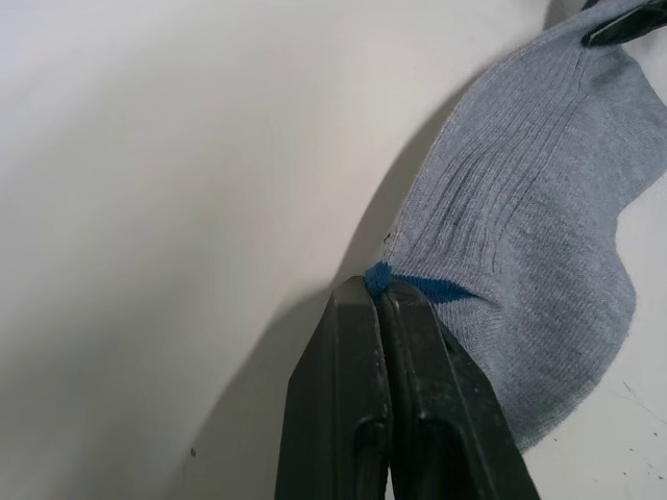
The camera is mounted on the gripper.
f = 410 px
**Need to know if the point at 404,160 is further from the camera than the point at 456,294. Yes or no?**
Yes.

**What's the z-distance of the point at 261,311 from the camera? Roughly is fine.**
The camera is 4 in from the point at 261,311.

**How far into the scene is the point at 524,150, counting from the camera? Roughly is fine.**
Around 5 in.

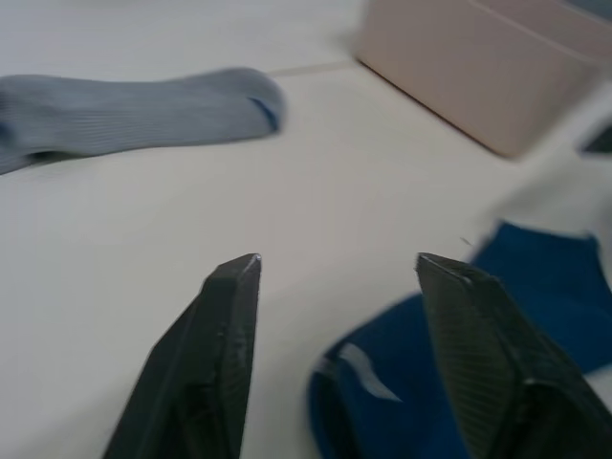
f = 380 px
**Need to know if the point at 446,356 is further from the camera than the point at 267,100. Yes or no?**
No.

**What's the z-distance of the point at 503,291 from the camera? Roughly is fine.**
The camera is 3 in from the point at 503,291.

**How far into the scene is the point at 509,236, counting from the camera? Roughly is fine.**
Around 10 in.

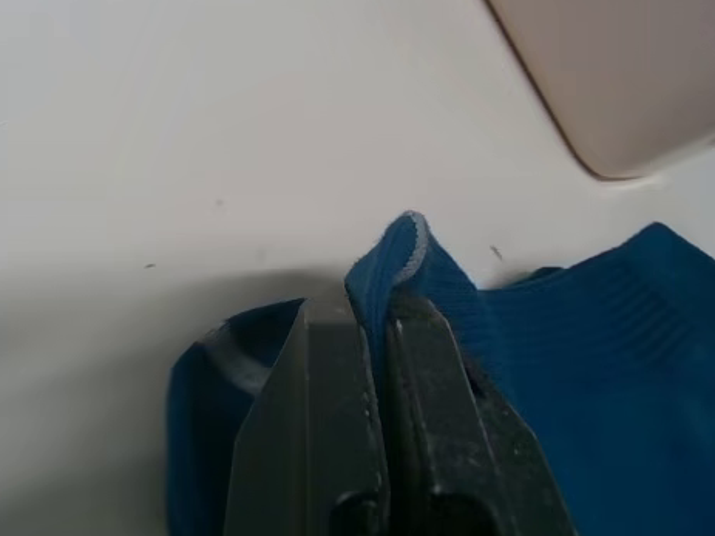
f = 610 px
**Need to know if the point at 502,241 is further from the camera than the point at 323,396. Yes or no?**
Yes.

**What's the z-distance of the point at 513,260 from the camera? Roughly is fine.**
The camera is 10 in from the point at 513,260.

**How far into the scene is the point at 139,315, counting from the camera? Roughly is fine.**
Around 5 in.

